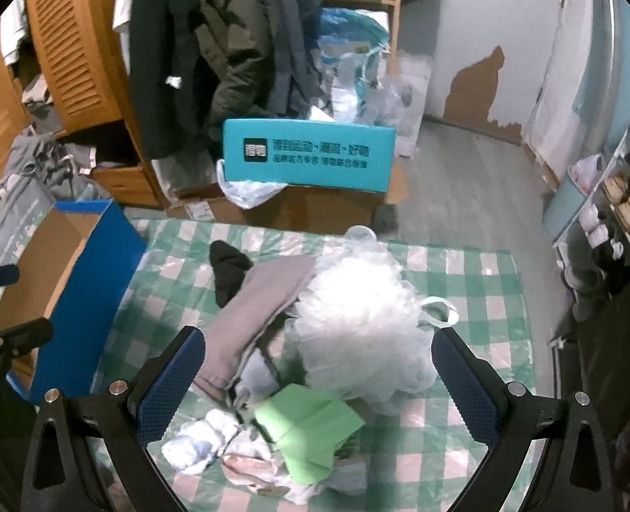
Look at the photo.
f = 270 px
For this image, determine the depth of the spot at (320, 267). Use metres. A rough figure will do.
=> 0.30
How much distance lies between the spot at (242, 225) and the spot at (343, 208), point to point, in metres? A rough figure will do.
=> 0.29
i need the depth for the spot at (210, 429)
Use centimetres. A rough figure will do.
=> 22
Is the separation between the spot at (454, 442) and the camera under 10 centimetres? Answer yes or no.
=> No.
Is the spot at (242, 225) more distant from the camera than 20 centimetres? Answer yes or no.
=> Yes.
